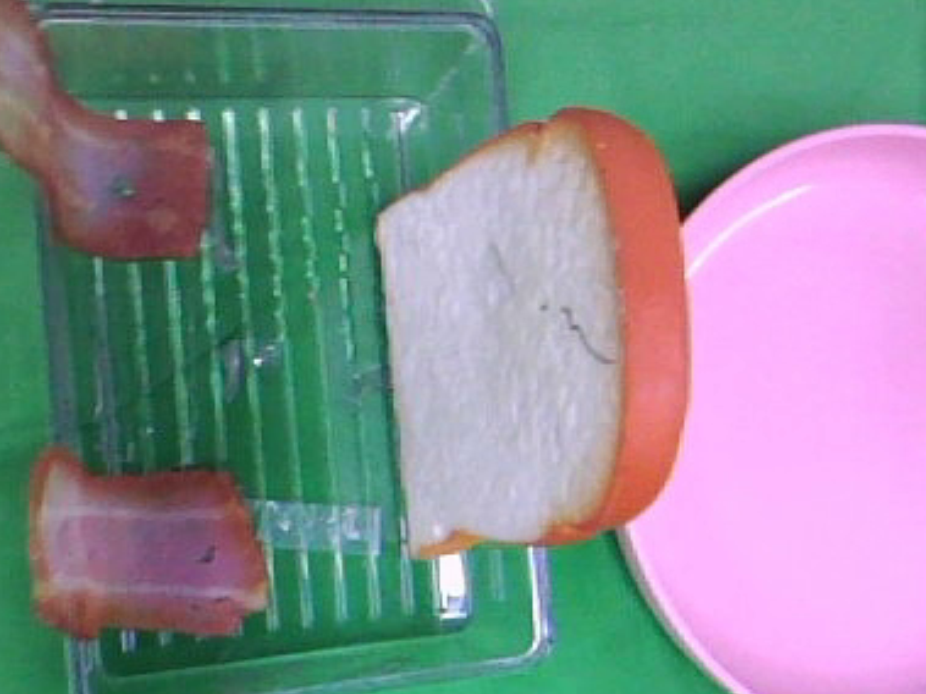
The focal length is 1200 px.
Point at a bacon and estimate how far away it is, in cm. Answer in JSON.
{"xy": [128, 548], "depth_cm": 35.3}
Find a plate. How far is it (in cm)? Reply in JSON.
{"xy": [895, 536], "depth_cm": 42.7}
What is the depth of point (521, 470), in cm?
30.5
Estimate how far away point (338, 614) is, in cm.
37.8
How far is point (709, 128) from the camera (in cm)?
41.8
